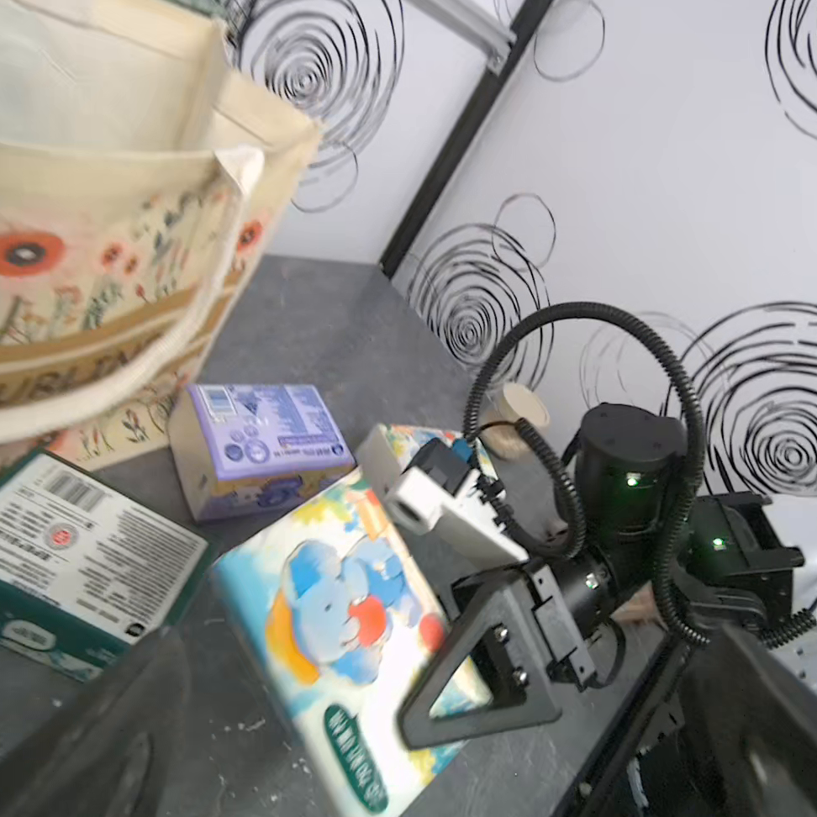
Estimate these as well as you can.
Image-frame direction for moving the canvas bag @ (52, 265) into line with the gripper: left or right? right
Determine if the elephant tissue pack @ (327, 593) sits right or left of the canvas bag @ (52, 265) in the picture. right
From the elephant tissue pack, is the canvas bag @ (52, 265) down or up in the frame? up
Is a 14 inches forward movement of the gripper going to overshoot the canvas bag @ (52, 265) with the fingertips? yes
